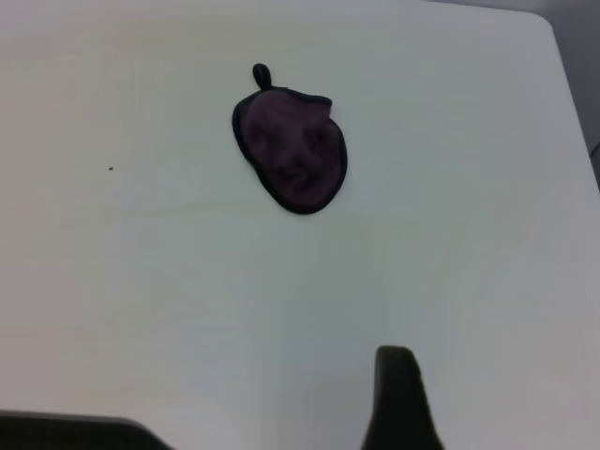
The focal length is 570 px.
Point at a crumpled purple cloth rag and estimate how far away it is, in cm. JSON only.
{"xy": [292, 149], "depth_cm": 58.3}
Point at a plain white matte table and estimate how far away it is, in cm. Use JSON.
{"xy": [450, 233], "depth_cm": 57.6}
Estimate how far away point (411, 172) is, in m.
0.613
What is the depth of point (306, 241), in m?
0.555
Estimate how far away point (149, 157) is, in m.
0.591
